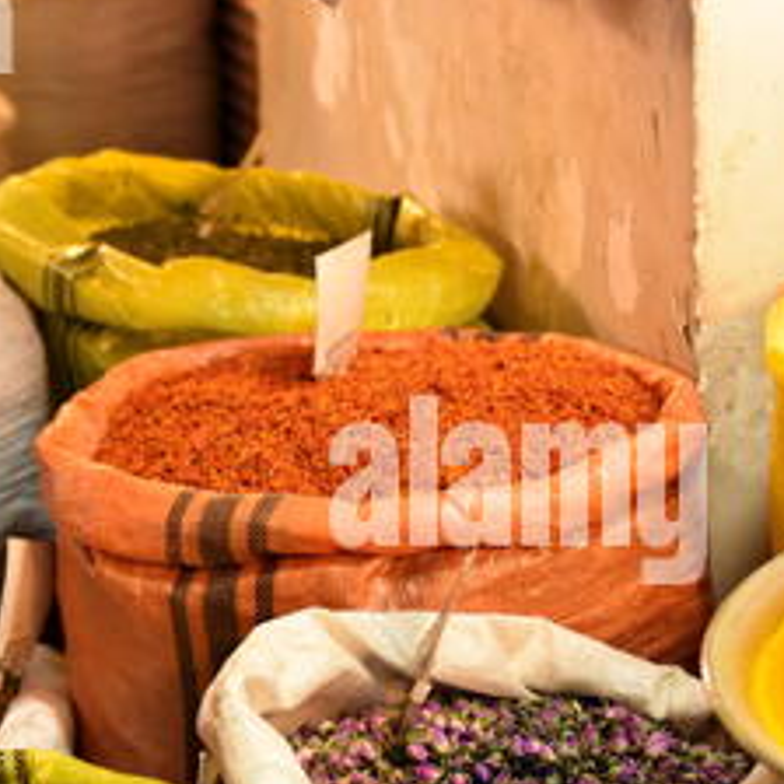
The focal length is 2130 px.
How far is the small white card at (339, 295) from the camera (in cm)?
244.9
